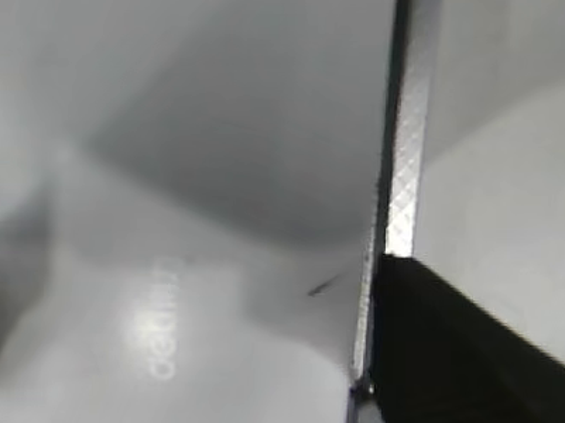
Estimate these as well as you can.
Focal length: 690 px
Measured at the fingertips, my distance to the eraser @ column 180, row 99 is 41 mm.
